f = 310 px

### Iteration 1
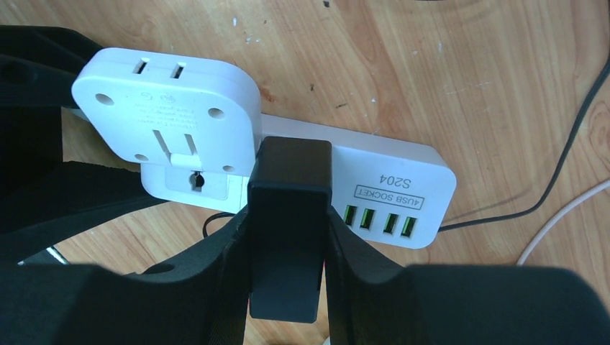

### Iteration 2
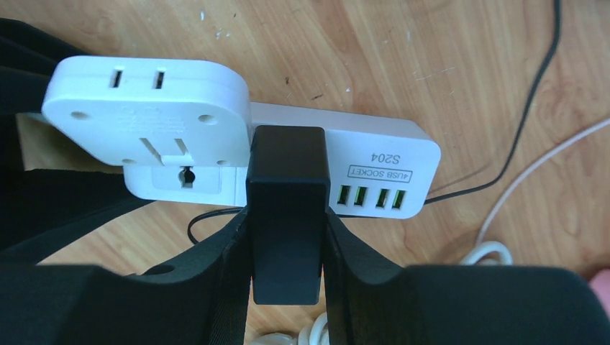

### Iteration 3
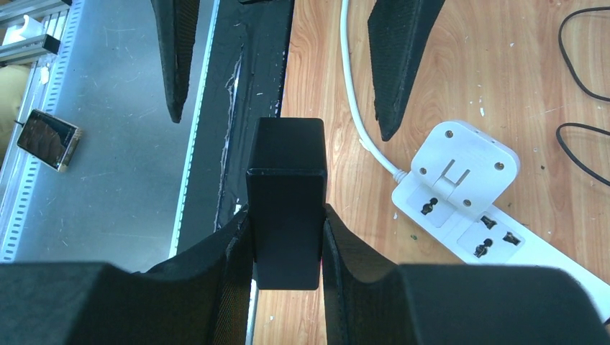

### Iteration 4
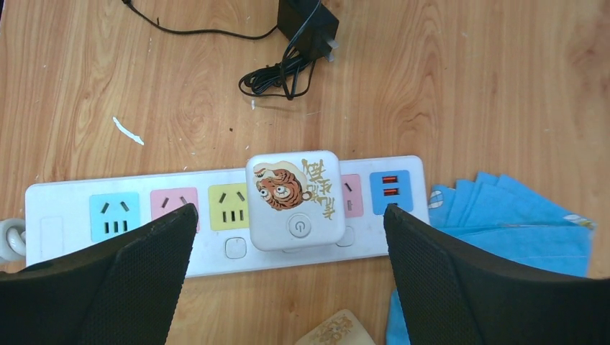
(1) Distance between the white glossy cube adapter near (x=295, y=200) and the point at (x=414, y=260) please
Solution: I'd say 85 millimetres.
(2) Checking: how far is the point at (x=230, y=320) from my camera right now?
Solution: The depth is 255 millimetres.
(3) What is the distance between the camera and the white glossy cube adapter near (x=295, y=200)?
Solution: The depth is 180 millimetres.
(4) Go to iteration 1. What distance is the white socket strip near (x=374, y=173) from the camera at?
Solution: About 150 millimetres from the camera.
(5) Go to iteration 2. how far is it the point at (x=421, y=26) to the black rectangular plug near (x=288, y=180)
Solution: Approximately 111 millimetres.
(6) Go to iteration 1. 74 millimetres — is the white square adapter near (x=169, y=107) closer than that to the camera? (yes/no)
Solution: no
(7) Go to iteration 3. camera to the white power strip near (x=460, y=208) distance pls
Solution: I'd say 236 millimetres.
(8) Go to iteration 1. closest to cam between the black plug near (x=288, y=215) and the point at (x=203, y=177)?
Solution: I'd say the black plug near (x=288, y=215).
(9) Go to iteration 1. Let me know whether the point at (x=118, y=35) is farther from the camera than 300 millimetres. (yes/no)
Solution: no
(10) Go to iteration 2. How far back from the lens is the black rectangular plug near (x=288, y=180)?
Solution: Depth: 109 millimetres.
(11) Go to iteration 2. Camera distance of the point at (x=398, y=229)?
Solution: Roughly 218 millimetres from the viewpoint.
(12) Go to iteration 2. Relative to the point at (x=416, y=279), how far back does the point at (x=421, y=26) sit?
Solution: Around 121 millimetres, I think.
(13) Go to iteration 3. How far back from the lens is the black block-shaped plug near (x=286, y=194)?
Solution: Estimated at 114 millimetres.
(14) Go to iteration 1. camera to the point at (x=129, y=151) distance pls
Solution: Roughly 133 millimetres from the viewpoint.
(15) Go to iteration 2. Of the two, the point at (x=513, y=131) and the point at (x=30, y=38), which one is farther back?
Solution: The point at (x=513, y=131).
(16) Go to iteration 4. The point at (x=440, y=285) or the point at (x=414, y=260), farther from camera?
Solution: The point at (x=414, y=260), I'd say.
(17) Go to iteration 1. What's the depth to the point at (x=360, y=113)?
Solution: I'd estimate 170 millimetres.
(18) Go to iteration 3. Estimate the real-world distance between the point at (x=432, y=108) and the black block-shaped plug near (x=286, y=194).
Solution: Roughly 242 millimetres in a straight line.
